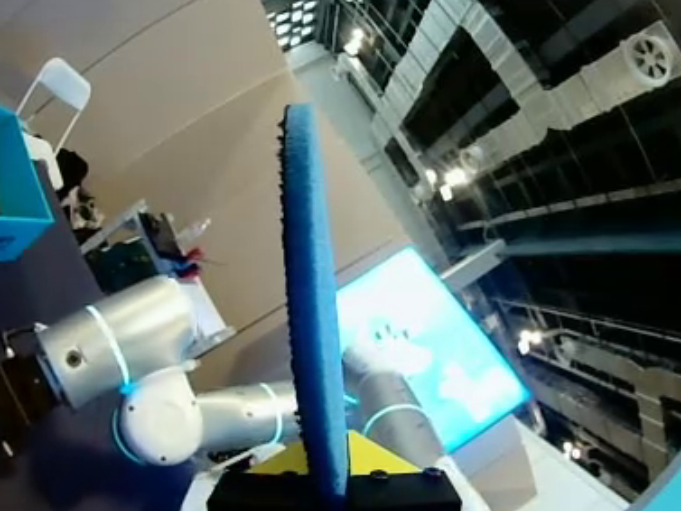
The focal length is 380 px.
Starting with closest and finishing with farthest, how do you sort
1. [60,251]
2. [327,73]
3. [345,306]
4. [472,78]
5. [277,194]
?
1. [60,251]
2. [345,306]
3. [277,194]
4. [472,78]
5. [327,73]

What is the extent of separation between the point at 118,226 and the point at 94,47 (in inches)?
48.05

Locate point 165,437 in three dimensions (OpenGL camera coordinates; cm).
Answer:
(-17.5, -17.8, -31.8)

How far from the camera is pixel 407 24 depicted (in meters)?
5.644

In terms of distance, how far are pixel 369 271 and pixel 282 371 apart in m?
0.781

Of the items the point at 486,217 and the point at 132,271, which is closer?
the point at 132,271

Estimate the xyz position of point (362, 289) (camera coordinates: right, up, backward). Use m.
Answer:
(0.117, -0.185, -2.059)

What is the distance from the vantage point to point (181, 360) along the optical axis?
406mm

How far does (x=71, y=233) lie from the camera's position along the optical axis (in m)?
0.866

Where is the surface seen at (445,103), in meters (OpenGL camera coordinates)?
(1.836, 2.705, -6.213)

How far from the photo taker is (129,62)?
1.969 m

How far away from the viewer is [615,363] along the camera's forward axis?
17.656ft

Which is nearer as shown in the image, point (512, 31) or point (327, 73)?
point (512, 31)

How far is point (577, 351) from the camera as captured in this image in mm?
6242

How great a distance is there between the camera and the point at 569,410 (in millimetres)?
6515

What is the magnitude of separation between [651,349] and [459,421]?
5425mm

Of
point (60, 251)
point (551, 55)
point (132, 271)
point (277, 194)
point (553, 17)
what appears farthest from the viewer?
point (551, 55)

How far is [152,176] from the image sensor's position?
2448 mm

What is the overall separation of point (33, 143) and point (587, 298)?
7383 mm

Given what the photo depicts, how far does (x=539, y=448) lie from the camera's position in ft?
9.214

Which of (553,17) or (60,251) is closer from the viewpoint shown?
(60,251)

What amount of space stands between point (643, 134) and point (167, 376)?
510.2 centimetres

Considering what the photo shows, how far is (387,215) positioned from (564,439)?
7.976 meters
